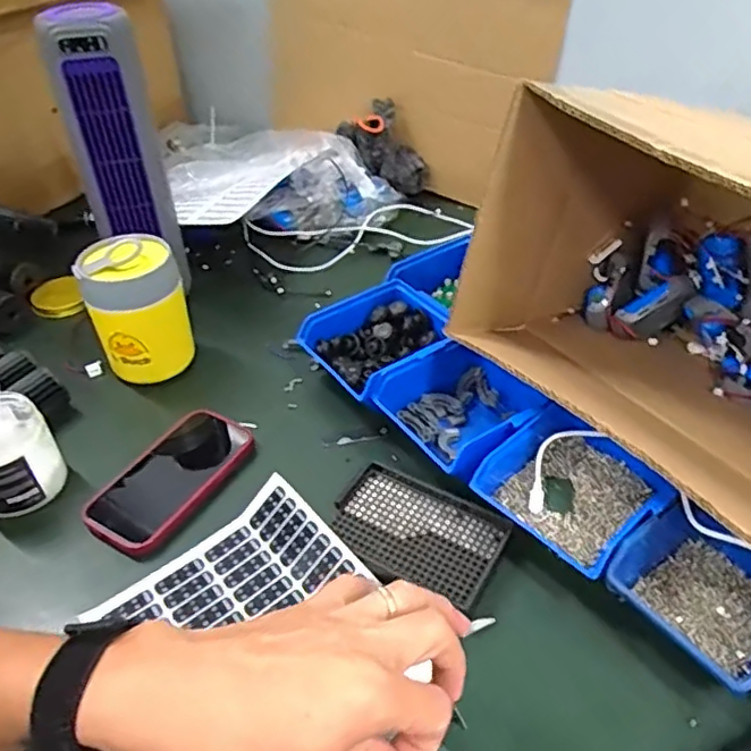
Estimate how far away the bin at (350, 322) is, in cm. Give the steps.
Edge pixels: (325, 370), (416, 291)
Actual span ≈ 12.2 cm
Apparent span = √((416 - 325)² + (370 - 291)²) = 121 px
Focal length ≈ 670 px
Distance = focal length × actual span / apparent span = 670 × 12.2 / 121 = 67.6 cm
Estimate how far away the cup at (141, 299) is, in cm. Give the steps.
Edge pixels: (112, 237), (164, 382)
Actual span ≈ 15.6 cm
Apparent span = √((164 - 112)² + (382 - 237)²) = 154 px
Distance = focal length × actual span / apparent span = 670 × 15.6 / 154 = 67.9 cm
